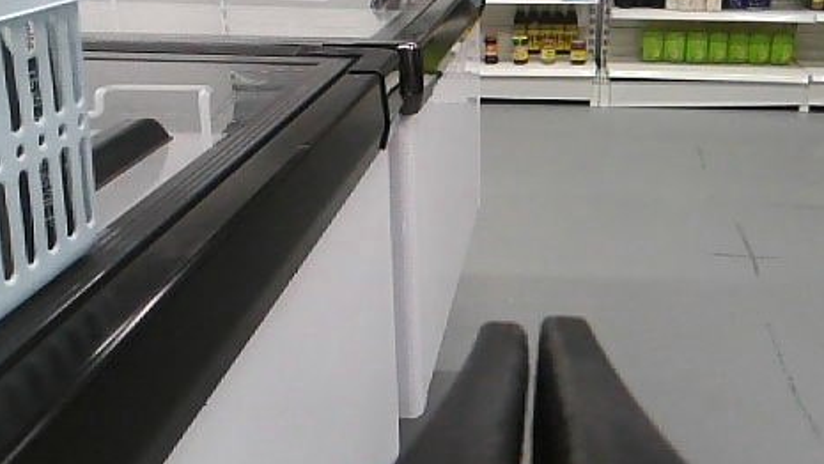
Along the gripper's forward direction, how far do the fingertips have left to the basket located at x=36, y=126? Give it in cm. 27.5 cm
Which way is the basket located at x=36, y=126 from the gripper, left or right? left
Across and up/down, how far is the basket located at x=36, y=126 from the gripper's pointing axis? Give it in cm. left 21.9 cm, down 6.0 cm
